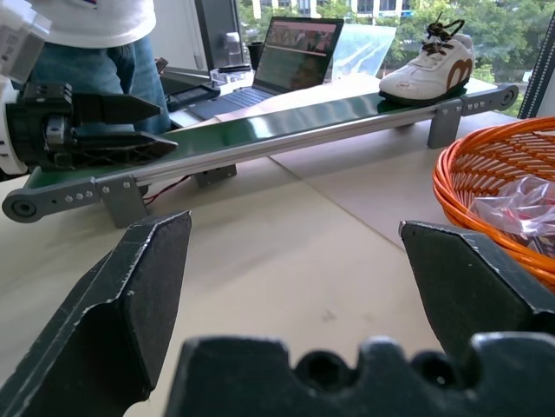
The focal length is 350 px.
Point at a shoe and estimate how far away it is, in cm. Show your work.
Location: (436, 76)
Opposite edges: (405, 104), (465, 35)
Apparent size = √((465 − 405)² + (104 − 35)²) = 91 px
Physical size ≈ 12.3 cm
Distance from the camera = focal length × physical size ÷ apparent size = 350 × 12.3 ÷ 91 = 47.3 cm
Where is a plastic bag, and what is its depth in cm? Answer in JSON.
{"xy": [521, 210], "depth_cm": 26.2}
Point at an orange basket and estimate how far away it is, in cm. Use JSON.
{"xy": [484, 161], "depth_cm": 35.2}
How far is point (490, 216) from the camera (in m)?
0.265
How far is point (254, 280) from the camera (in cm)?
30.0
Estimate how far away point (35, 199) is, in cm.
29.7
